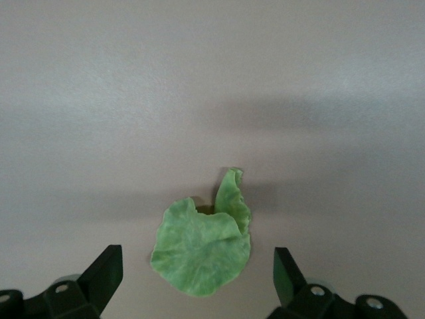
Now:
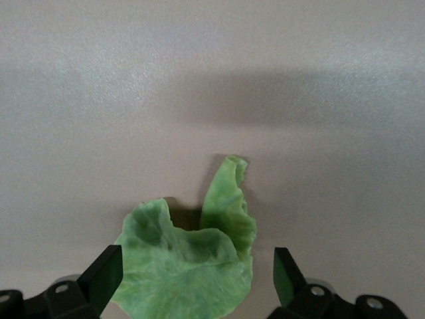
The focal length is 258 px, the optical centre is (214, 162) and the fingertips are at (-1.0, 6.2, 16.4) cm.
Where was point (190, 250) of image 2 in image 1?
[208, 230]
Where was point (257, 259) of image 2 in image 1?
[253, 236]
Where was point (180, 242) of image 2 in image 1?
[201, 224]
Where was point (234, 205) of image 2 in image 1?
[235, 198]
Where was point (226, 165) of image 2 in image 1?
[228, 173]
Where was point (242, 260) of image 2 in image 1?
[243, 236]
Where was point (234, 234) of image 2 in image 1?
[236, 217]
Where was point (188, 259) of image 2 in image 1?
[207, 237]
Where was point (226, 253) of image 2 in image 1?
[232, 230]
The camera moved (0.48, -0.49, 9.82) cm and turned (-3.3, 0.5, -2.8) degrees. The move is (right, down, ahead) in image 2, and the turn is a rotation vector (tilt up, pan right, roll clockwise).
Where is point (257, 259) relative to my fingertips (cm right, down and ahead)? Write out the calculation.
In image 1: (253, 236)
Lens distortion: small
Without the rotation = (253, 236) rotated by (3.3, -0.5, 2.8) degrees = (247, 222)
Disparity in y = 222 − 259 = -37 px
Pixels from centre = 222 − 162 = 60 px
Depth = (focal length × move down − pixels from centre × move ahead) / disparity = (258 × (-0.49) − 60 × 9.82) / (-37) = (-126.42 − 589.2) / (-37) = -715.62 / (-37) = 19.3 cm
Right of the camera = (x − centre x) × depth / focal length = (257 − 214) × 19.3 / 258 = 3.2 cm
Down from the camera = (y − centre y) × depth / focal length = (259 − 162) × 19.3 / 258 = 7.3 cm
From the fingertips = (right, down, depth) − fingertips = (3.2, 7.3, 19.3) − (-1.0, 6.2, 16.4) = (4.2, 1.1, 2.9) cm
Between the fingers? no
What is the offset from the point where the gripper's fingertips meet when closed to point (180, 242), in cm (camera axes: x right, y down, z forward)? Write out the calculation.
In image 1: (201, 224)
Lens distortion: small
Without the rotation = (201, 224) rotated by (3.3, -0.5, 2.8) degrees = (196, 208)
Disparity in y = 208 − 242 = -34 px
Pixels from centre = 208 − 162 = 46 px
Depth = (focal length × move down − pixels from centre × move ahead) / disparity = (258 × (-0.49) − 46 × 9.82) / (-34) = (-126.42 − 451.72) / (-34) = -578.14 / (-34) = 17.0 cm
Right of the camera = (x − centre x) × depth / focal length = (180 − 214) × 17.0 / 258 = -2.2 cm
Down from the camera = (y − centre y) × depth / focal length = (242 − 162) × 17.0 / 258 = 5.3 cm
From the fingertips = (right, down, depth) − fingertips = (-2.2, 5.3, 17.0) − (-1.0, 6.2, 16.4) = (-1.2, -0.9, 0.6) cm
Between the fingers? maybe
